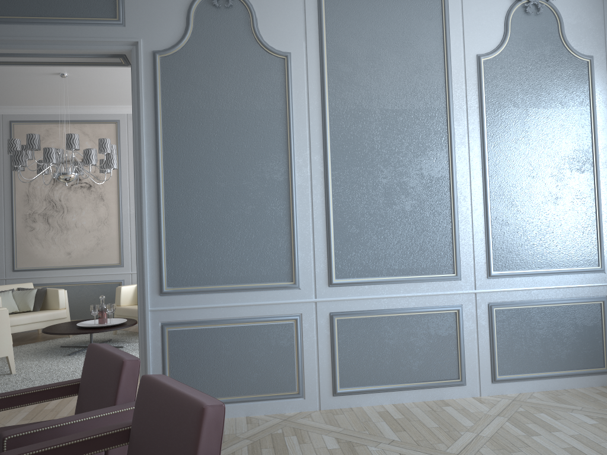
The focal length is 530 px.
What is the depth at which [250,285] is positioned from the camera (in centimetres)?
313

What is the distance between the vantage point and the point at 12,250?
637 centimetres

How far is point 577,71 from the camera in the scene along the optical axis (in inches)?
137

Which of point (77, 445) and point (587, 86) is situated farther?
point (587, 86)

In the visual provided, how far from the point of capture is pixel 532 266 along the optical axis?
11.1ft

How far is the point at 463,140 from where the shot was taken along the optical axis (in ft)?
11.0

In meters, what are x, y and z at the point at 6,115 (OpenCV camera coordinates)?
(-3.63, -1.26, 6.42)

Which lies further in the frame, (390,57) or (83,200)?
(83,200)

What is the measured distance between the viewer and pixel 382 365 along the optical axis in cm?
324

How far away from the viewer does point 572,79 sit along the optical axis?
3481 mm

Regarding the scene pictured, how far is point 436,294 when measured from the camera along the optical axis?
3.29m

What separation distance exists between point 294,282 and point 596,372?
207cm

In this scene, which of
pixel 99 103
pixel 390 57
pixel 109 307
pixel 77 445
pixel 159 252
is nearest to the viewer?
pixel 77 445

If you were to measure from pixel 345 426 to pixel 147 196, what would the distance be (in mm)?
1723

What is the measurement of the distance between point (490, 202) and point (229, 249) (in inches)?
66.3

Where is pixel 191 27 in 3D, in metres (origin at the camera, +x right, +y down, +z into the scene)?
(-0.67, -1.14, 3.14)

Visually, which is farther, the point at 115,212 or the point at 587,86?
the point at 115,212

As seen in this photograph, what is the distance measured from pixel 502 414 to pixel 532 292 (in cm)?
83

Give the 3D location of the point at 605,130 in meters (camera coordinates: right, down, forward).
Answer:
(2.01, -0.58, 3.50)

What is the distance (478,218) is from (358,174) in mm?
829

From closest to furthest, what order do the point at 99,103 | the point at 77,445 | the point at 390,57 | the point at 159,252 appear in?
the point at 77,445, the point at 159,252, the point at 390,57, the point at 99,103

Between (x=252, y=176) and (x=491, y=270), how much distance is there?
162cm

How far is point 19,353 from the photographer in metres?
5.07
